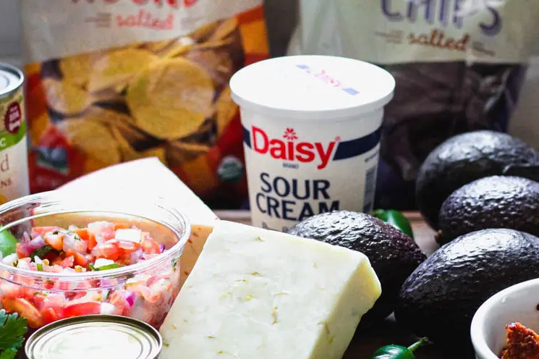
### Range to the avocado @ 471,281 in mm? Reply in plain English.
Measured from the camera, the avocado @ 471,281 is 777 mm away.

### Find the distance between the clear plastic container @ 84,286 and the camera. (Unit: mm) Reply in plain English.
The depth at the clear plastic container @ 84,286 is 772 mm.

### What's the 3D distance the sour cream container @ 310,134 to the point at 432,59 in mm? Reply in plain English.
The 3D distance between the sour cream container @ 310,134 and the point at 432,59 comes to 156 mm.

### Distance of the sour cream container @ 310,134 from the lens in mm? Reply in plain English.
The sour cream container @ 310,134 lies at roughly 865 mm from the camera.

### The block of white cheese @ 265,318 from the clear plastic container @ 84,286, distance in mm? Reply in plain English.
A straight line from the block of white cheese @ 265,318 to the clear plastic container @ 84,286 would be 100 mm long.

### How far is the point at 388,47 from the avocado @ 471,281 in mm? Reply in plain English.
The real-world distance between the point at 388,47 and the avocado @ 471,281 is approximately 256 mm.

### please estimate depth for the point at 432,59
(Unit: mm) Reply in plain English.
The point at 432,59 appears at a camera distance of 978 mm.

